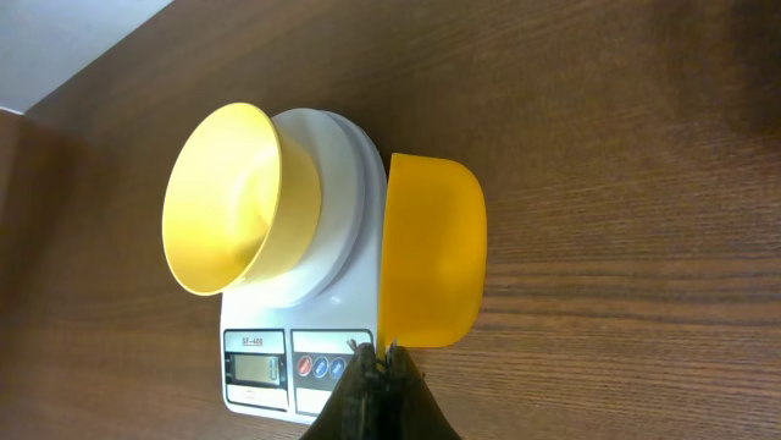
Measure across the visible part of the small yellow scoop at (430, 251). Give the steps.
Actual span ~ 2.7 cm
Endpoints: (382, 249), (486, 254)
Span in pixels = sqrt((486 - 382)**2 + (254 - 249)**2) = 104 px
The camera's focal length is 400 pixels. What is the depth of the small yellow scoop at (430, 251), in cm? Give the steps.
Depth = focal length * actual span / span in pixels = 400 * 2.7 / 104 = 10.4 cm
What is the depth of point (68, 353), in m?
0.49
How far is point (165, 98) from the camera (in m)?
0.48
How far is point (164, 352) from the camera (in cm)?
38.5
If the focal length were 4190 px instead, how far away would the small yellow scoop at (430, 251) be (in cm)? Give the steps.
Depth = focal length * actual span / span in pixels = 4190 * 2.7 / 104 = 108.8 cm
